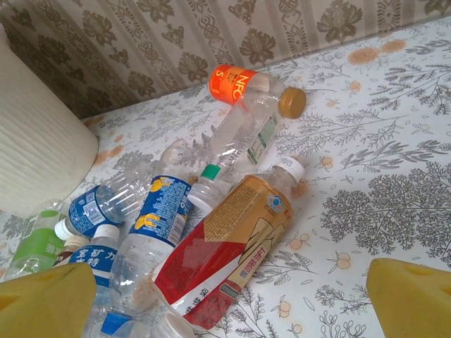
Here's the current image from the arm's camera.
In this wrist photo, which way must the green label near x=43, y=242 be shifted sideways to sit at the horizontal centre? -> right
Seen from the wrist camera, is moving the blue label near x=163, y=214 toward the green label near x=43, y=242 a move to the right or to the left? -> left
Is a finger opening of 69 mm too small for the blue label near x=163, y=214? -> no
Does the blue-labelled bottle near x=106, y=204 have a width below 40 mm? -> no
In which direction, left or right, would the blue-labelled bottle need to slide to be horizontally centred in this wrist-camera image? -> right
